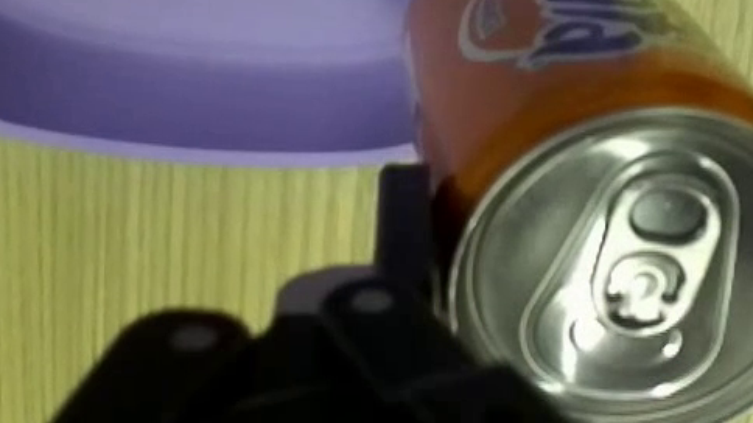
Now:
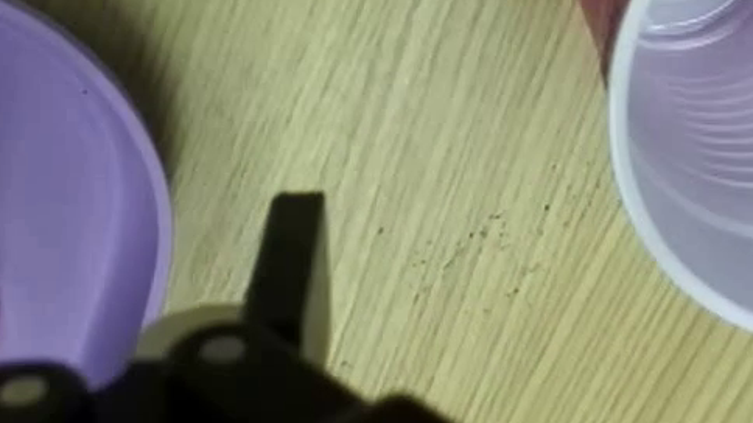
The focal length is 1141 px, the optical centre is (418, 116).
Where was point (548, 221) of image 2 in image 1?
out of view
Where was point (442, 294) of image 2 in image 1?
out of view
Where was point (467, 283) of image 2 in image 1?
out of view
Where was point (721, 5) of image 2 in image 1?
out of view
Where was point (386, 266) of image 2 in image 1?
out of view
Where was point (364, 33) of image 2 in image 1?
out of view
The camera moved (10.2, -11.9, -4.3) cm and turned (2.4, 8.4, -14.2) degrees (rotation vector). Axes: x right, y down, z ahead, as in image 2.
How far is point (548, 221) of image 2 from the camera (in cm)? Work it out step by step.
Same point in image 1: out of view, so can't triangulate
Estimated depth ≈ 31.5 cm
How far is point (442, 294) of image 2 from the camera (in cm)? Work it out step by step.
Same point in image 1: out of view, so can't triangulate
Estimated depth ≈ 32.0 cm
